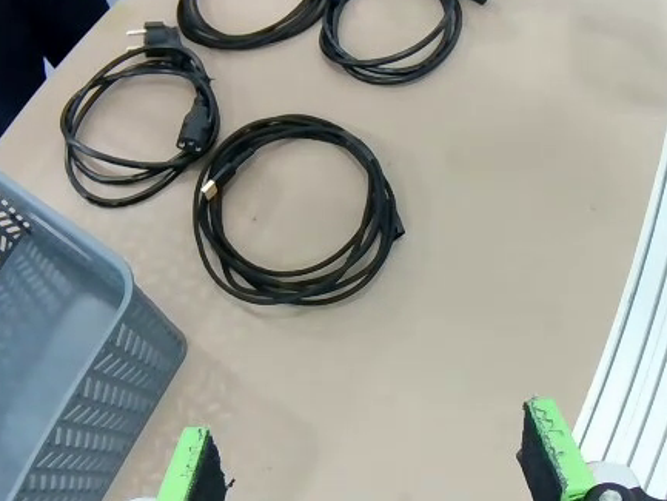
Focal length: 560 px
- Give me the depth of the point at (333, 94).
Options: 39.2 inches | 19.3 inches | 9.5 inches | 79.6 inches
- 19.3 inches
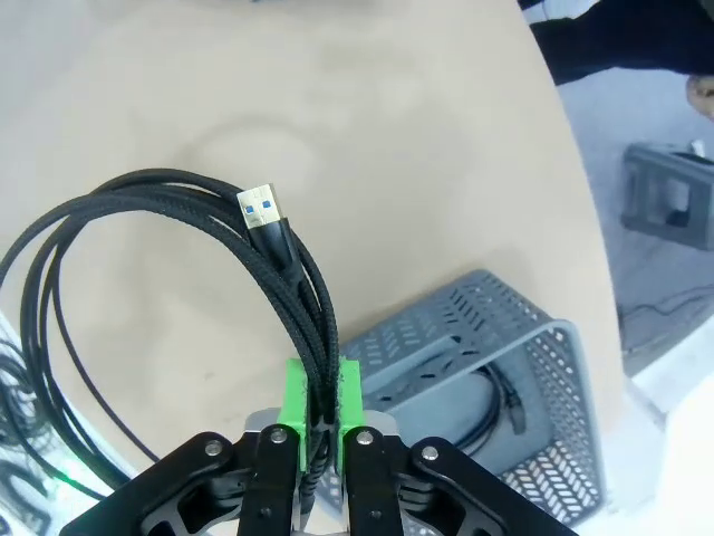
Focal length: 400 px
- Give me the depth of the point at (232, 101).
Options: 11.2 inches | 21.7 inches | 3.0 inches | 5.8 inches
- 11.2 inches
